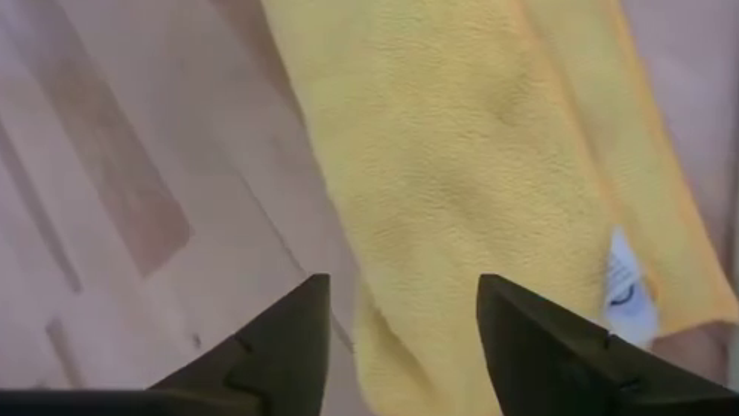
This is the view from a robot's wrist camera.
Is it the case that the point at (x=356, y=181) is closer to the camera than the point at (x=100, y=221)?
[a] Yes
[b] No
[a] Yes
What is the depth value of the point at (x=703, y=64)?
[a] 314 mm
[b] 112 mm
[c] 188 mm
[c] 188 mm
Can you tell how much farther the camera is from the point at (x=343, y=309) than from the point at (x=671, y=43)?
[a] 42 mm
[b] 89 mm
[a] 42 mm
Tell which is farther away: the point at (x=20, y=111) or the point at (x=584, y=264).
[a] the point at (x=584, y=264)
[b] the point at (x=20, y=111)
[b] the point at (x=20, y=111)
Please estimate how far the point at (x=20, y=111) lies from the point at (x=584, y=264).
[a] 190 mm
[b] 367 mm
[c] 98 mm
[b] 367 mm
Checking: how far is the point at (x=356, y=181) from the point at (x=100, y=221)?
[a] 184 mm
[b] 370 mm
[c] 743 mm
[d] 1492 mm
[a] 184 mm
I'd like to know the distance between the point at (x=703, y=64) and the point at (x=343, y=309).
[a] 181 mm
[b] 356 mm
[a] 181 mm
